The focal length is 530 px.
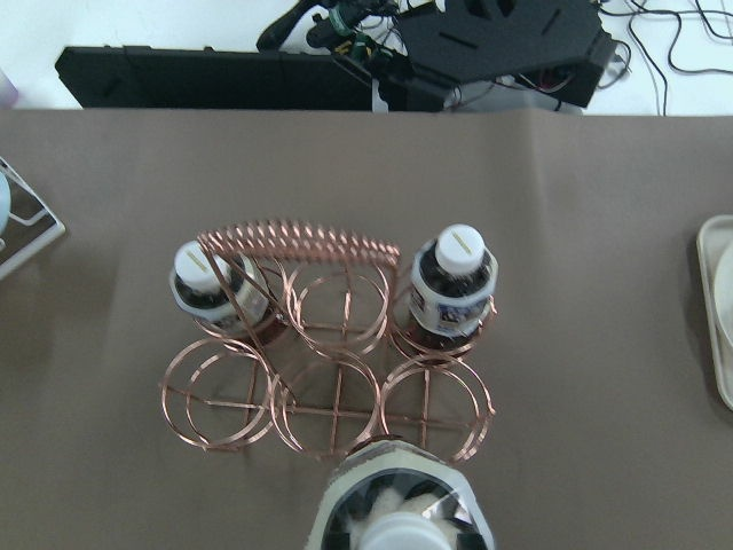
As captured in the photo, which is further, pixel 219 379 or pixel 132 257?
pixel 132 257

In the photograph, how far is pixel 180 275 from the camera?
1.197ft

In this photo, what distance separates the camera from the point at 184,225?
0.58 m

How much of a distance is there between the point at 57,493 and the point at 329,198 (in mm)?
380

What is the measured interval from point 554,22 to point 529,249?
13.72 inches

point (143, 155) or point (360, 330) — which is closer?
point (360, 330)

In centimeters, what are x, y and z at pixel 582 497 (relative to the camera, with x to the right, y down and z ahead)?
(18.4, 18.8, 45.6)

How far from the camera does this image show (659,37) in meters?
0.77

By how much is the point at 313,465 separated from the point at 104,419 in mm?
201

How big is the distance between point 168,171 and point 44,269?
167 mm

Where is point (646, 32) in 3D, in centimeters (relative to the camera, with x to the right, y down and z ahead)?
(40.8, -35.8, 77.4)

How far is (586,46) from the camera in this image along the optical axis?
685mm

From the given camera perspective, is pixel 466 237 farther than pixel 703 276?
No

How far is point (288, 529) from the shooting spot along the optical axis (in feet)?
1.48

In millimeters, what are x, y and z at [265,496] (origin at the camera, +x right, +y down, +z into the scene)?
(-88, 189, 461)

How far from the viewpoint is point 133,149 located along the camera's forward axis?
615 mm

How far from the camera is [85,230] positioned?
575 mm

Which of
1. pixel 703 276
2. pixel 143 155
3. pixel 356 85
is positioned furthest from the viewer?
pixel 356 85

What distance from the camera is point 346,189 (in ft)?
1.93

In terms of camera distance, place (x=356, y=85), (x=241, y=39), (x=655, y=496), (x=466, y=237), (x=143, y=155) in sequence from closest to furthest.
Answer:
(x=466, y=237)
(x=655, y=496)
(x=143, y=155)
(x=356, y=85)
(x=241, y=39)

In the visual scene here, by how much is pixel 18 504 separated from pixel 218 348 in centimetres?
21.6

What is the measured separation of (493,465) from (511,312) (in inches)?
5.75

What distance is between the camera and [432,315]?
38.6 centimetres
